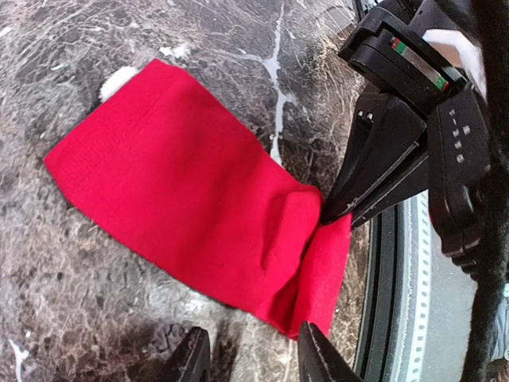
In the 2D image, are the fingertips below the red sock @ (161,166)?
yes

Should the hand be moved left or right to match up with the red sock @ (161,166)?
left

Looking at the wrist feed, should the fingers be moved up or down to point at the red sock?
up

